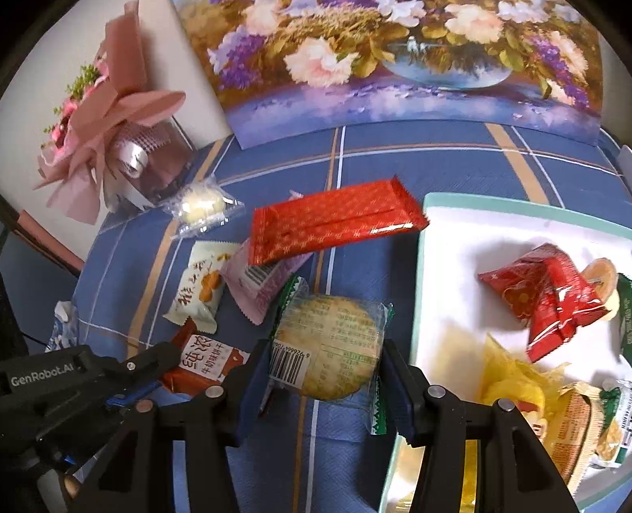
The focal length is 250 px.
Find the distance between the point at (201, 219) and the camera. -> Around 0.245 metres.
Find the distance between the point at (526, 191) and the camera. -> Around 0.169 metres.
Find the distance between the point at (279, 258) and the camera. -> Around 0.159 metres.
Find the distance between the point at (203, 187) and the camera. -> Around 0.251 metres.
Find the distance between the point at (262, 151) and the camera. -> Around 0.323 metres.
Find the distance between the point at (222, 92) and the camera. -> Around 0.273 metres.
